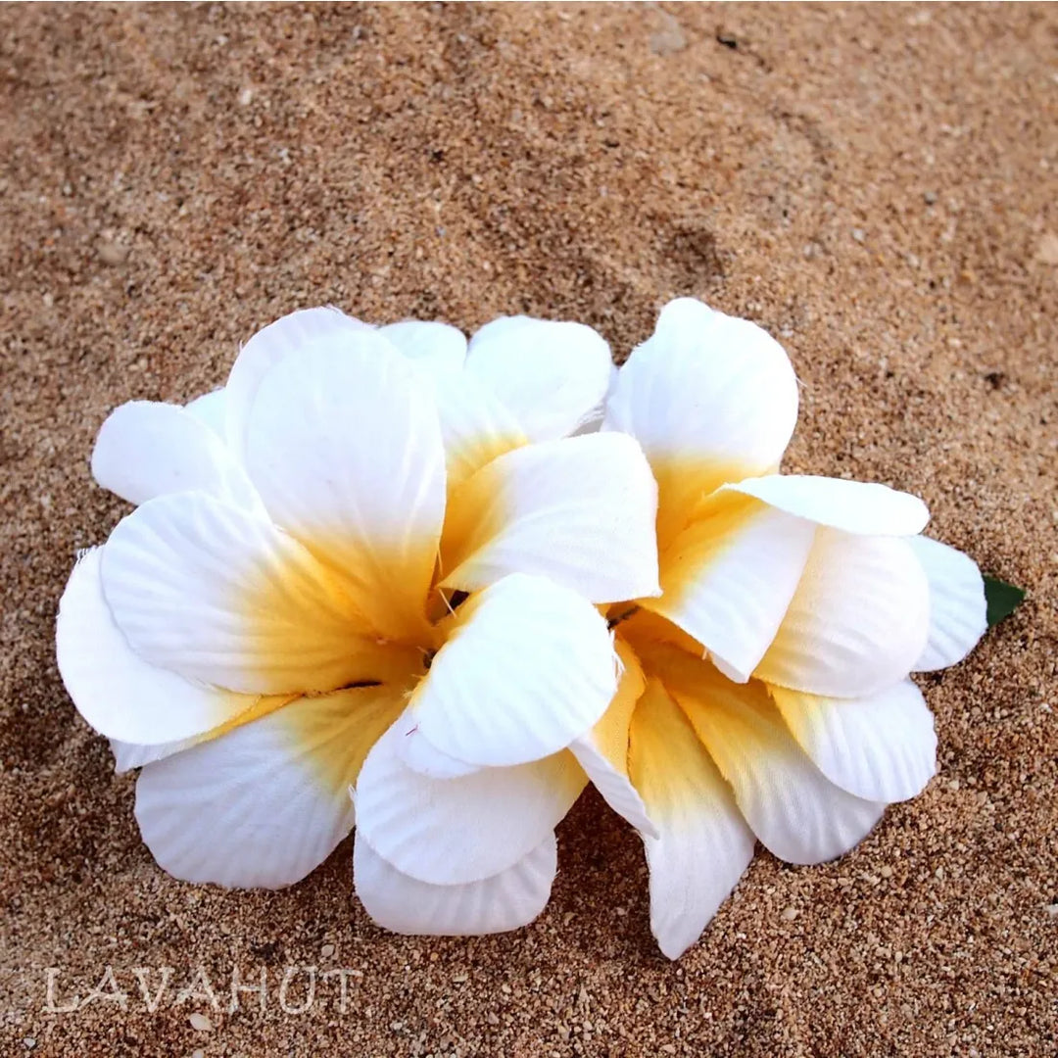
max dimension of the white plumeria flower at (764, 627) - 90mm.
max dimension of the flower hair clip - 135mm.
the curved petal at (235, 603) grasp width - 34mm.
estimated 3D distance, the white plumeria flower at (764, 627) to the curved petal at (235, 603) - 76mm.
